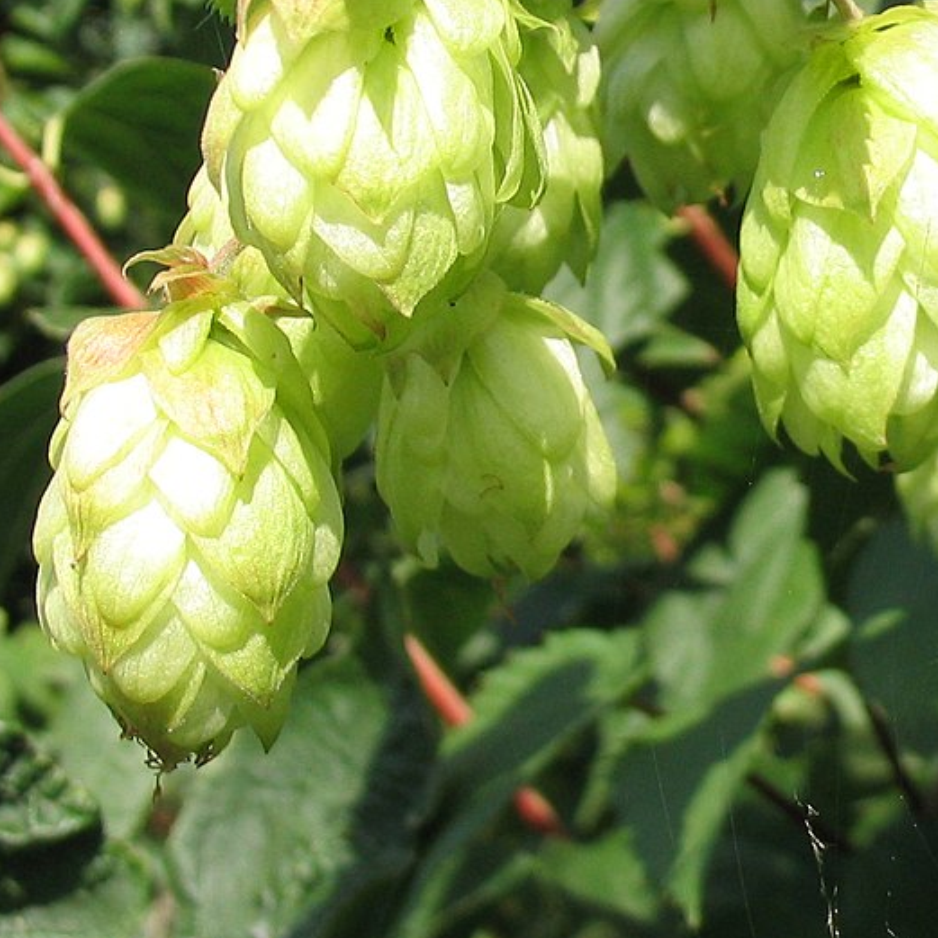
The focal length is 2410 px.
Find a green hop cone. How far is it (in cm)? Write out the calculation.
Position in the image: (186, 523)
Edge pixels: (186, 294), (195, 760)
Size in the image = √((195 − 186)² + (760 − 294)²) = 466 px
Physical size ≈ 3.7 cm
Depth = focal length × physical size ÷ size in the image = 2410 × 3.7 ÷ 466 = 19.1 cm
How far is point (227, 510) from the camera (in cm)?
19.2
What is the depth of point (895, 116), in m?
0.20
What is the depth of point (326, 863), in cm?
33.3
